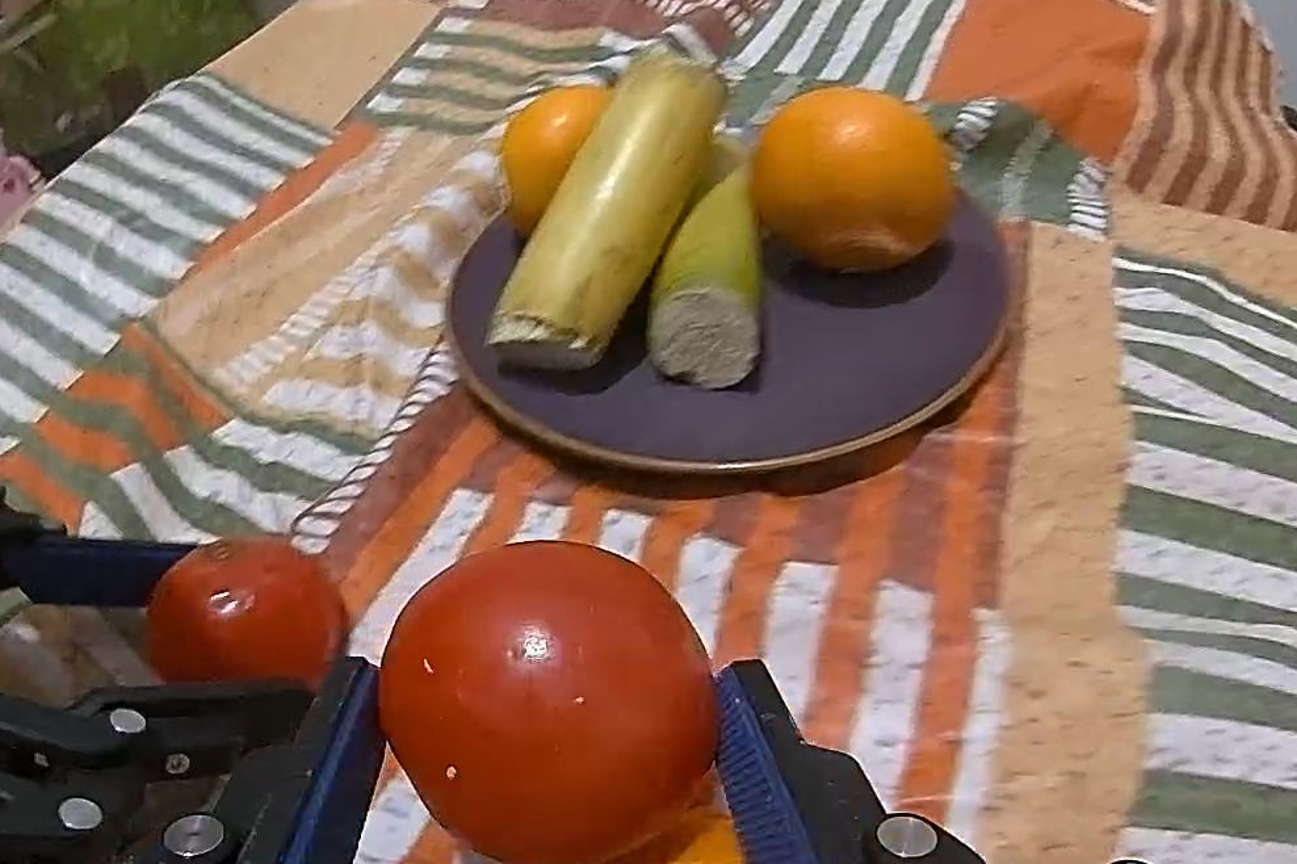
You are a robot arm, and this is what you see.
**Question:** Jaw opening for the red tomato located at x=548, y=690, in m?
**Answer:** Just about 0.045m.

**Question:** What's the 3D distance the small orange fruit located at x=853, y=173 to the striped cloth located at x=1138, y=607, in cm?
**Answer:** Around 14.8cm, point to point.

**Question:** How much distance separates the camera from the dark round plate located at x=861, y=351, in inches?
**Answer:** Close to 9.3in.

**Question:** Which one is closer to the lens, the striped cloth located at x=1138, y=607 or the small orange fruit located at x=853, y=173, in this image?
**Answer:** The striped cloth.

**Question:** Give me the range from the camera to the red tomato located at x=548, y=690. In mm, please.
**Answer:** That's 100mm.

